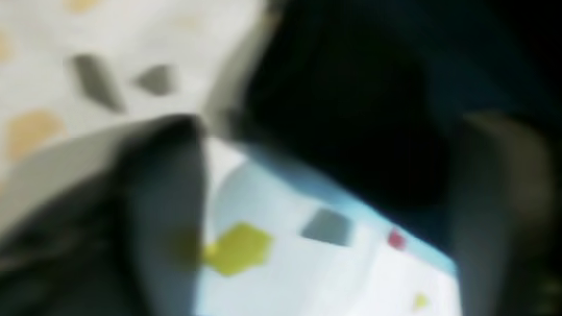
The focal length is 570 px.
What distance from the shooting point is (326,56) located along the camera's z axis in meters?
0.127

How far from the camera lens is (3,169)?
0.336ft

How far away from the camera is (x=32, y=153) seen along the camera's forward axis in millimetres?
104

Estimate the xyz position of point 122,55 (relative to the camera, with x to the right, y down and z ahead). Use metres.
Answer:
(-0.029, -0.019, 0.111)

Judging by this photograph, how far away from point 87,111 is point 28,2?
2.1 cm

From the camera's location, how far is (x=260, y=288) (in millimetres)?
118

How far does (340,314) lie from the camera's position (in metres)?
0.123

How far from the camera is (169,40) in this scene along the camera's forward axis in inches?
4.50

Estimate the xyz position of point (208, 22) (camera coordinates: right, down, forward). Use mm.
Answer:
(-14, -27, 117)

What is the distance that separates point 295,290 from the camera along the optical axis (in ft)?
0.395

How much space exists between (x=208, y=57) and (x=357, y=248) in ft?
0.171

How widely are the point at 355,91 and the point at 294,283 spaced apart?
0.045m

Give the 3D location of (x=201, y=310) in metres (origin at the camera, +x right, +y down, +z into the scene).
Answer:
(-0.015, 0.031, 0.114)

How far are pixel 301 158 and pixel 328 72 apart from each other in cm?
2.0

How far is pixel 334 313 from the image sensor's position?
0.123 metres

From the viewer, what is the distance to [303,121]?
0.126 metres
